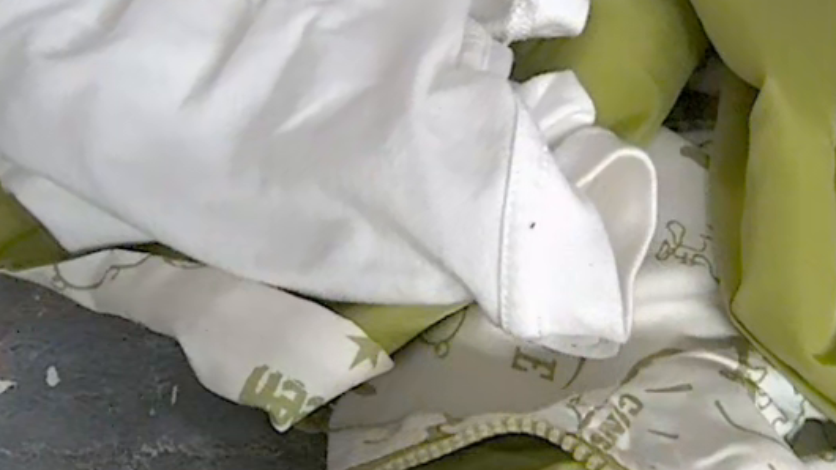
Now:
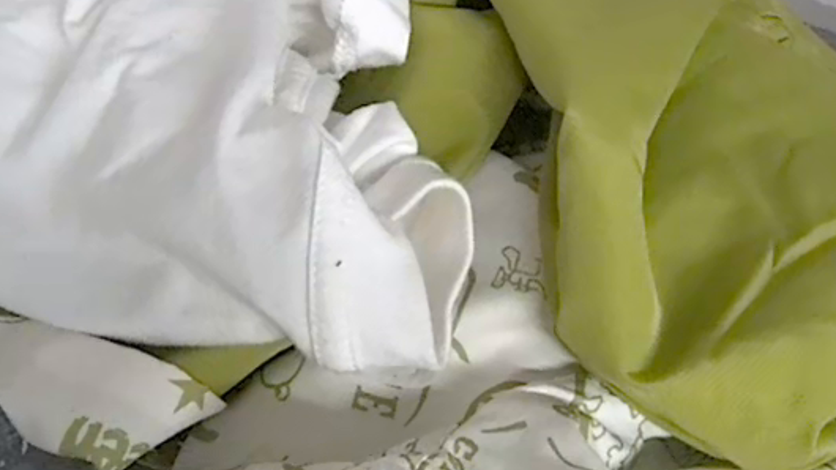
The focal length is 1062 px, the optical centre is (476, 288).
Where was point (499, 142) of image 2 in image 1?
[669, 118]
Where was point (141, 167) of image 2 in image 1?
[326, 120]
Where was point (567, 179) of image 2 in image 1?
[757, 153]
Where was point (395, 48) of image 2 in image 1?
[572, 18]
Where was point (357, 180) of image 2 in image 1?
[547, 143]
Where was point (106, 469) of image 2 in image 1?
[283, 419]
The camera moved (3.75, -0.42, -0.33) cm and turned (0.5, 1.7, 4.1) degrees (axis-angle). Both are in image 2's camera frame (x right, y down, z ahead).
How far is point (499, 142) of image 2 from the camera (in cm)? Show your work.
Match in image 1: (669, 118)
Lens distortion: small, but non-square pixels can throw off triangulation
Estimated depth ≈ 32.6 cm
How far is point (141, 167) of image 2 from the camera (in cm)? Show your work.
Match in image 1: (326, 120)
Lens distortion: small, but non-square pixels can throw off triangulation
Estimated depth ≈ 26.7 cm
